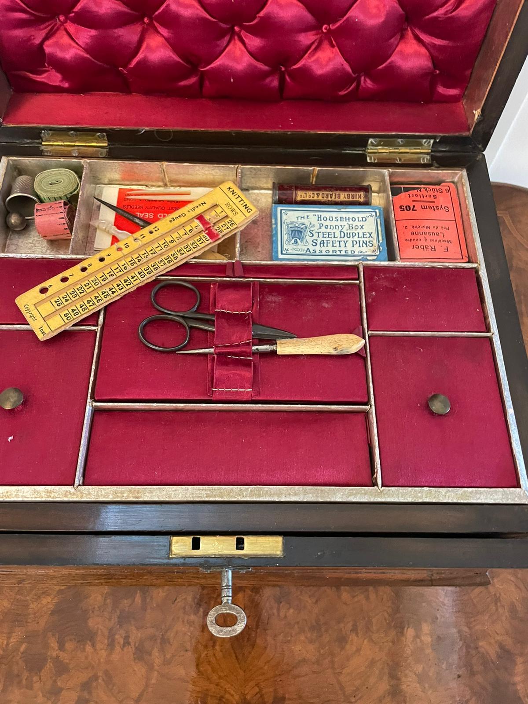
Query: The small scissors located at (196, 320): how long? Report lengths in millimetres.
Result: About 77 millimeters.
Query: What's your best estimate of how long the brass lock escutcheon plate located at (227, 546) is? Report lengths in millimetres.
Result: About 51 millimeters.
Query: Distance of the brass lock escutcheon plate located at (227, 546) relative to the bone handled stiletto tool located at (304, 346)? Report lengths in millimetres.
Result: About 103 millimeters.
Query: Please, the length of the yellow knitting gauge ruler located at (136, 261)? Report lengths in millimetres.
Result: About 130 millimeters.
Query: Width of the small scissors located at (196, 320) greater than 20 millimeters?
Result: Yes.
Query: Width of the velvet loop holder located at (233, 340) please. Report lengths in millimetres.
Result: About 18 millimeters.
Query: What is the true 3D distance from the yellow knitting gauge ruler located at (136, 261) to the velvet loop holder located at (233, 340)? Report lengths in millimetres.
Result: About 69 millimeters.
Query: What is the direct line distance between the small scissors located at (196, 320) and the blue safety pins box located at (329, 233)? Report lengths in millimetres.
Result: About 98 millimeters.
